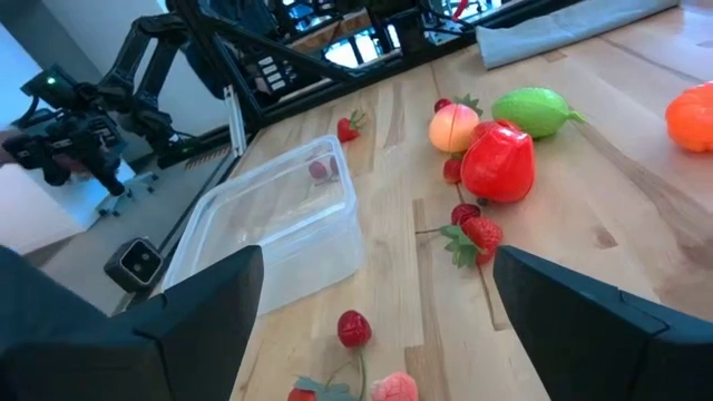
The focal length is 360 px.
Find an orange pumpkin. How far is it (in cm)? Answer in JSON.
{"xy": [689, 111], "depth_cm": 25.1}
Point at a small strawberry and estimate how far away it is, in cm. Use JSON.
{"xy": [350, 124], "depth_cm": 55.0}
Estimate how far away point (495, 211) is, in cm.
29.8
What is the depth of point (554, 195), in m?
0.28
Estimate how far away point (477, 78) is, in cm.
52.3
